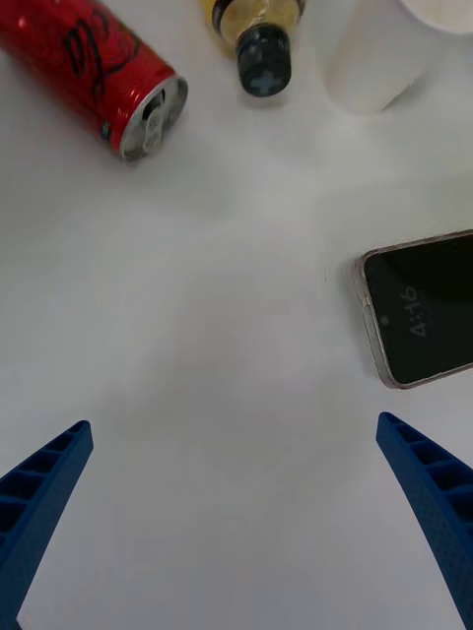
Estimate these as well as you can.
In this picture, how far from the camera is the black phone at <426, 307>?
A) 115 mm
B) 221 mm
B)
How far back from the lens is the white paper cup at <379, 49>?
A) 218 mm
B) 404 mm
A)
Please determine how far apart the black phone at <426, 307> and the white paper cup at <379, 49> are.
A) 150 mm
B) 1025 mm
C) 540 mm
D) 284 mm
A)
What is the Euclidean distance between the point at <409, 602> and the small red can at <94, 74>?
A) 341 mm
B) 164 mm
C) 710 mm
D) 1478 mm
A)
